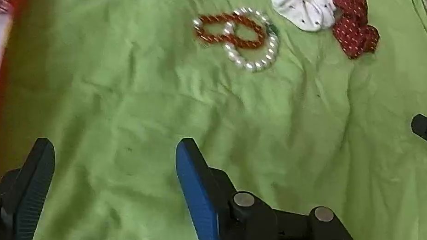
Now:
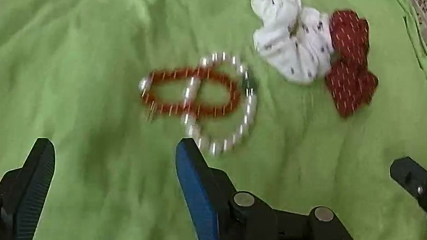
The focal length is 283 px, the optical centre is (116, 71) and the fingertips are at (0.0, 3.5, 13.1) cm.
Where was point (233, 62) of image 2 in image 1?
[257, 13]
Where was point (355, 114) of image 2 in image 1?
[360, 56]
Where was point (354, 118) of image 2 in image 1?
[360, 59]
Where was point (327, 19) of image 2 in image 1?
out of view
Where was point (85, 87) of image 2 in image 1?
[157, 21]
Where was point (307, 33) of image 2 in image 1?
out of view
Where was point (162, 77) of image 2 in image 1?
[208, 19]
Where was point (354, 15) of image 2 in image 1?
out of view
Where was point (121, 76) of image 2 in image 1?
[181, 16]
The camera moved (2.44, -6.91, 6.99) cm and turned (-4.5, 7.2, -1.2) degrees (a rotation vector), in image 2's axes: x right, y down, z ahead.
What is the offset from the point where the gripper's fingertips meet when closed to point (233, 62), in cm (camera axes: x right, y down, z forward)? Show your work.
Same point in image 1: (257, 13)
Lens distortion: too large to triangulate
Depth ≈ 20.0 cm
Right of the camera ≈ 8.8 cm
Down from the camera ≈ -0.7 cm
From the fingertips = (right, down, depth) − fingertips = (8.8, -0.7, 20.0) − (0.0, 3.5, 13.1) = (8.8, -4.2, 6.9) cm
Is that point where the fingertips would close? no
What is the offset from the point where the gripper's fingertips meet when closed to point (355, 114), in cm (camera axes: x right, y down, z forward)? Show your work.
Same point in image 1: (360, 56)
Lens distortion: too large to triangulate
Depth ≈ 19.4 cm
Right of the camera ≈ 22.7 cm
Down from the camera ≈ 4.1 cm
From the fingertips = (right, down, depth) − fingertips = (22.7, 4.1, 19.4) − (0.0, 3.5, 13.1) = (22.7, 0.6, 6.3) cm
Is that point where the fingertips would close? no
